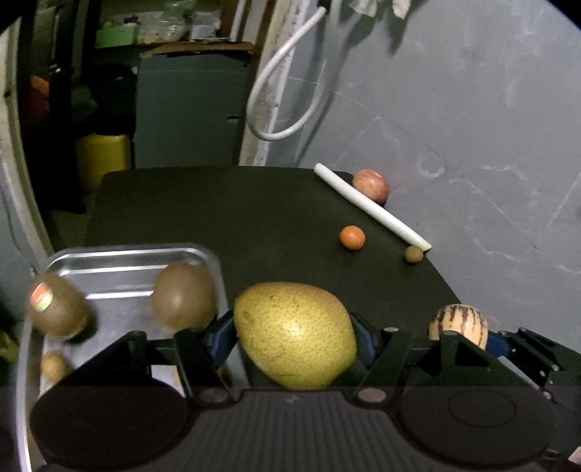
1. Range to the white tube seen at (370, 205)?
A. 72.2 cm
B. 42.2 cm
B.
2. How far away from the viewer does the metal tray seen at (120, 254) sit?
A. 23.4 cm
B. 14.1 cm
A.
3. Give me the range from the camera to the grey wall seen at (472, 127).
A. 53.8 cm
B. 29.1 cm
B.
4. How distant is the surface at (170, 122) from the metal tray seen at (120, 254)?
A. 121.8 cm
B. 84.9 cm
B.
5. I'm trying to figure out if the speckled yellow-green pear seen at (295, 334) or the yellow container seen at (104, 156) is closer to the camera. Which?
A. the speckled yellow-green pear
B. the yellow container
A.
6. I'm wondering how far the speckled yellow-green pear seen at (295, 334) is from the surface at (88, 191).
A. 122.2 cm
B. 176.5 cm
C. 254.8 cm
B.
7. What is the distance between the camera and the surface at (93, 295)?
A. 20.7 cm
B. 13.1 cm
A.
